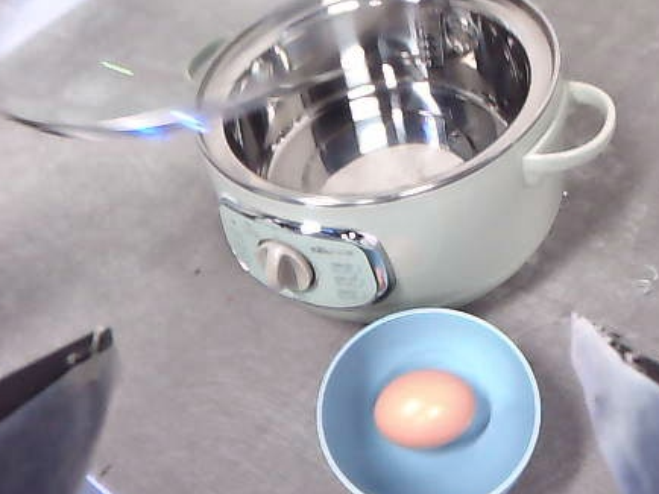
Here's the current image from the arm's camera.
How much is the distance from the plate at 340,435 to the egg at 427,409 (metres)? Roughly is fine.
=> Roughly 0.05 metres in a straight line.
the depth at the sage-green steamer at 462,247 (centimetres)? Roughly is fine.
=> Close to 40 centimetres.
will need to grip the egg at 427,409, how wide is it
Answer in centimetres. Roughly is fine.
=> It measures about 6 centimetres.
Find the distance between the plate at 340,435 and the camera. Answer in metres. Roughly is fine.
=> It's roughly 0.39 metres from the lens.
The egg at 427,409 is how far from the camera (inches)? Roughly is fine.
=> 15 inches, roughly.
